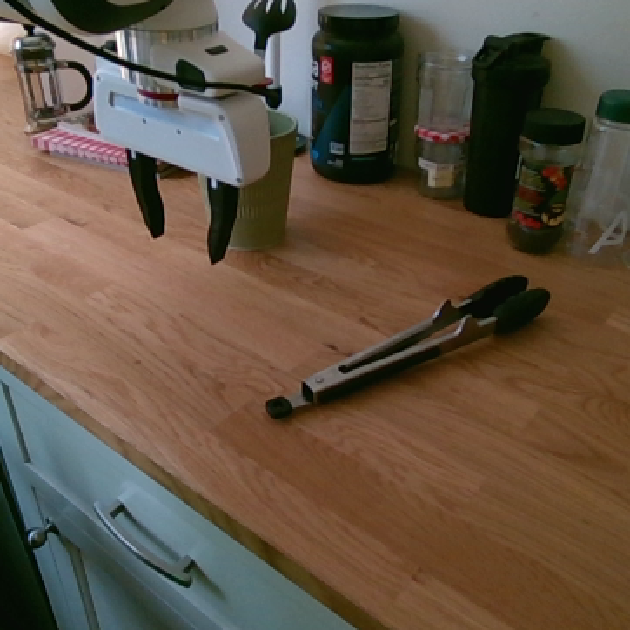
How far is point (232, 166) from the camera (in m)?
0.588
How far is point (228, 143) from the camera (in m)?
0.578
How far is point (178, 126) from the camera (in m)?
0.610
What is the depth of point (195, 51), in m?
0.561
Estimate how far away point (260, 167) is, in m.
0.596
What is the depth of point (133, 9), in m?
0.488
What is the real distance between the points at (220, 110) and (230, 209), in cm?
11.5
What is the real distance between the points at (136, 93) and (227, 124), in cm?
11.8
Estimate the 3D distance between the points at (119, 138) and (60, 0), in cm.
21.0
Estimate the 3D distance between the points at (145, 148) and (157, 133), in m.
0.028
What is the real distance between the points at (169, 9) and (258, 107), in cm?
10.2
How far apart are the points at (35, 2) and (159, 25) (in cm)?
10.1
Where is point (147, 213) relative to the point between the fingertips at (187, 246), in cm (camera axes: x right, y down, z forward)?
-4.1, -3.4, 0.0
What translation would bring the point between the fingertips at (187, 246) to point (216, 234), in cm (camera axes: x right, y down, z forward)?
3.7, -0.8, -5.1
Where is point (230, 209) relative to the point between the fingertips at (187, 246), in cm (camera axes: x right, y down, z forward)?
5.1, -3.1, -5.2
